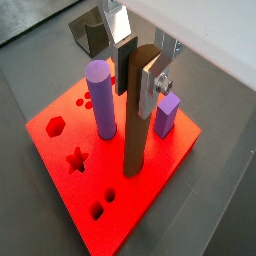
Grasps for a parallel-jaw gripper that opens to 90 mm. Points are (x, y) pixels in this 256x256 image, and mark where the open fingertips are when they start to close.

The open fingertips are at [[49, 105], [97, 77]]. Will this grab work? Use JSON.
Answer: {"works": false, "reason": "finger_hits_object"}

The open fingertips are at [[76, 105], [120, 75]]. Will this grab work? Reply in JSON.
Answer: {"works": true}

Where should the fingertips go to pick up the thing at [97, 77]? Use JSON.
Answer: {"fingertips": [[81, 97], [119, 87]]}

